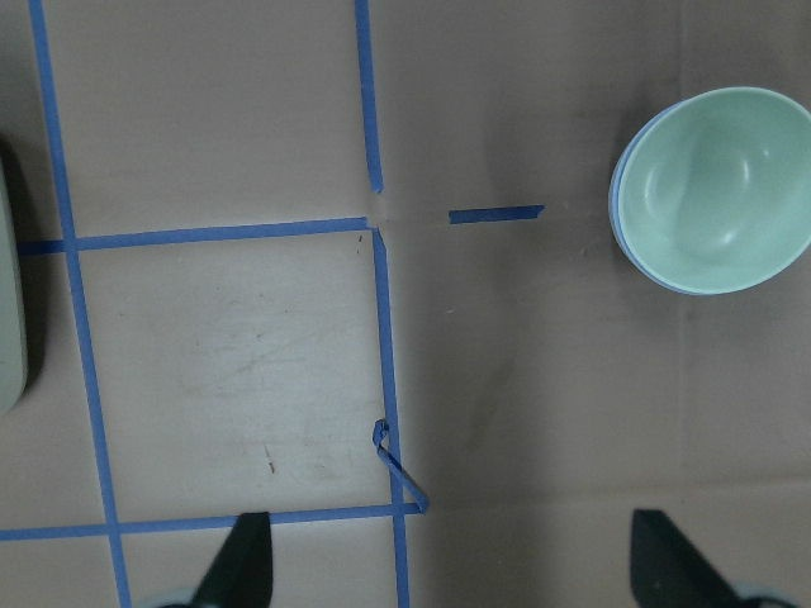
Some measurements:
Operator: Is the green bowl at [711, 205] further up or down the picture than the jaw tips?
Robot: up
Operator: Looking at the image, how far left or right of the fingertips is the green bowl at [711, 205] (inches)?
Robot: right 8.5
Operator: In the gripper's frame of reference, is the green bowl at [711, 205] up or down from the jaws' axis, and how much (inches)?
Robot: up 4.1
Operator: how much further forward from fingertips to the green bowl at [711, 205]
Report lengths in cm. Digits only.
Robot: 29.2
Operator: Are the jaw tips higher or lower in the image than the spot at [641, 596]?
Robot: higher
